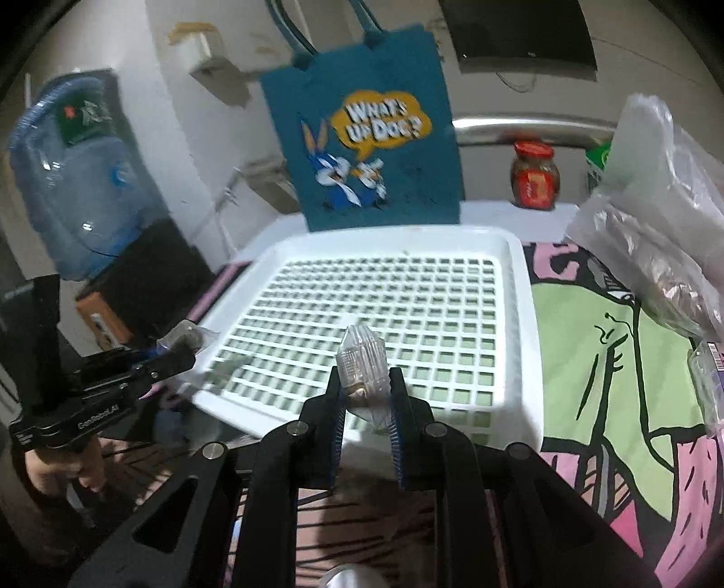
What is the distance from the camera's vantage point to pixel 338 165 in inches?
15.17

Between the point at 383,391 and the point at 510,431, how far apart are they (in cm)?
9.0

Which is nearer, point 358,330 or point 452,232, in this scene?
point 358,330

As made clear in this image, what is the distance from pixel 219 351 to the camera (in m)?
0.269

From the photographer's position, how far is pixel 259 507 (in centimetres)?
4.6

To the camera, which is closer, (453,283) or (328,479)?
(328,479)

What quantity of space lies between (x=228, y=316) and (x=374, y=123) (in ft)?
1.039

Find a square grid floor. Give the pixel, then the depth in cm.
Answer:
(521, 317), 17.6 cm

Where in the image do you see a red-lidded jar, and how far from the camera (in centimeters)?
[534,177], 31.9 centimeters

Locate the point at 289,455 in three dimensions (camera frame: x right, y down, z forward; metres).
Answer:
(-0.020, 0.041, 0.065)

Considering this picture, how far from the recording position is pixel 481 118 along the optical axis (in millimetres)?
344

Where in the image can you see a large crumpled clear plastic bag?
[656, 244]

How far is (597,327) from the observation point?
0.180 meters

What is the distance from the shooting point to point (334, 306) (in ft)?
0.906

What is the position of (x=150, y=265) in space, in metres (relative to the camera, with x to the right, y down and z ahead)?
(-0.398, -0.071, 0.403)

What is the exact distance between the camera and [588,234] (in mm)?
231

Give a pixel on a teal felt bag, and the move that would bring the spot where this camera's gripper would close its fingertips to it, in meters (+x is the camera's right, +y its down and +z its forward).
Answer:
[367,149], offset (0.003, -0.257, 0.228)

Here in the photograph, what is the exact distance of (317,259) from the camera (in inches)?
14.03

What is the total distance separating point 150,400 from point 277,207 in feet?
1.701

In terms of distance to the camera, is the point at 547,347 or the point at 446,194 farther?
the point at 446,194

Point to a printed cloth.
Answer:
(602, 385)

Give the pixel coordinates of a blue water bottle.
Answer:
(77,181)

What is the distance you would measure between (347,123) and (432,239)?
0.215 meters
